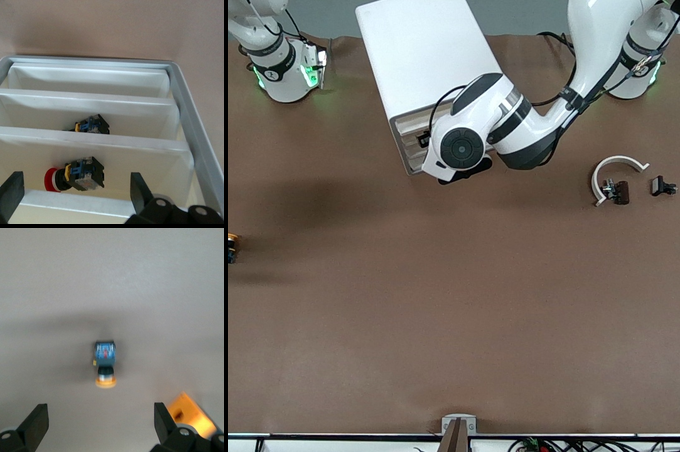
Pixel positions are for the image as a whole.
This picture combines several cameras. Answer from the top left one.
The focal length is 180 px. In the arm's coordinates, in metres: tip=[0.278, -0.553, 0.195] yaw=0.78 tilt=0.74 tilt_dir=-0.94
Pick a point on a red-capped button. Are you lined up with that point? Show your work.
Red-capped button: at (72, 173)
Spot straight below the gripper: (77, 182)
Gap right in the picture ≈ -0.015 m
Gap up in the picture ≈ -0.059 m (as if seen from straight overhead; perspective puts the point's pixel above the landing spot)
Picture right, in the arm's axes = (cos(yaw), sin(yaw)) = (cos(0.78), sin(0.78)) = (0.711, 0.703)
Picture up, in the arm's axes = (-sin(yaw), cos(yaw)) = (-0.703, 0.711)
Move = gap right · picture right + gap up · picture up = -0.015 · (0.711, 0.703) + (-0.059) · (-0.703, 0.711) = (0.031, -0.052) m
Target = tip + move = (0.278, -0.553) + (0.031, -0.052) = (0.309, -0.605) m
Distance to move = √(0.031² + (-0.052)²) = 0.061 m
Lined up (within 0.02 m)? 0.061 ≥ 0.02, so no
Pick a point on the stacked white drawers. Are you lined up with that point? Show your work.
Stacked white drawers: at (77, 140)
Spot straight below the gripper: (77, 182)
Gap right in the picture ≈ -0.008 m
Gap up in the picture ≈ -0.005 m (as if seen from straight overhead; perspective puts the point's pixel above the landing spot)
Picture right, in the arm's axes = (cos(yaw), sin(yaw)) = (cos(0.78), sin(0.78)) = (0.711, 0.703)
Picture up, in the arm's axes = (-sin(yaw), cos(yaw)) = (-0.703, 0.711)
Move = gap right · picture right + gap up · picture up = -0.008 · (0.711, 0.703) + (-0.005) · (-0.703, 0.711) = (-0.002, -0.009) m
Target = tip + move = (0.278, -0.553) + (-0.002, -0.009) = (0.276, -0.562) m
Distance to move = √((-0.002)² + (-0.009)²) = 0.009 m
Lined up (within 0.02 m)? 0.009 < 0.02, so yes
